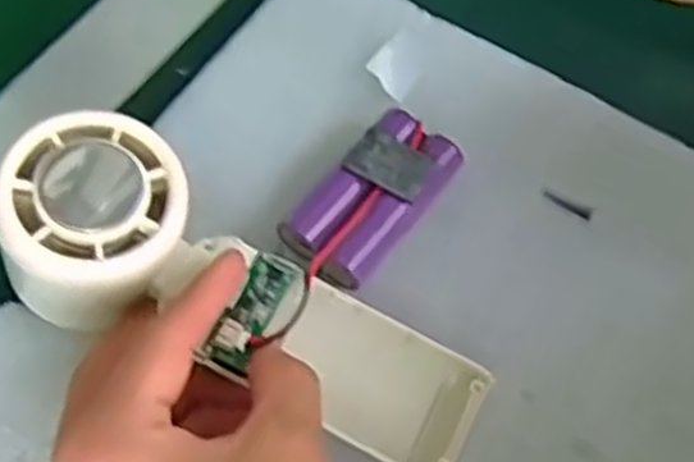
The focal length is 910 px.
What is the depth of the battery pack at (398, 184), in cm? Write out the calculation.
Edge pixels: (441, 134), (317, 275)
True size ≈ 6.8 cm
Size in pixels = √((441 − 317)² + (275 − 134)²) = 188 px
Distance from the camera = focal length × true size / size in pixels = 910 × 6.8 / 188 = 32.9 cm
